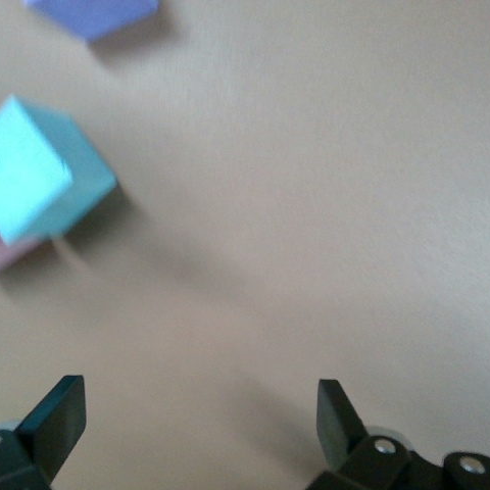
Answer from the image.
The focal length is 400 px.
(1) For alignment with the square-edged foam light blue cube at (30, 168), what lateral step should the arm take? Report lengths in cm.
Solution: left 10.4
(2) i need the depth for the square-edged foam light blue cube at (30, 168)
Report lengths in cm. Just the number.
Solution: 22.8
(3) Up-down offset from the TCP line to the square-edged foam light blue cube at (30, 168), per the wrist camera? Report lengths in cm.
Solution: up 10.3
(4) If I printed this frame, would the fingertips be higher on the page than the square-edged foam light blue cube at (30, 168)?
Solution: no
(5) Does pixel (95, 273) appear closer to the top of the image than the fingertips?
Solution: yes
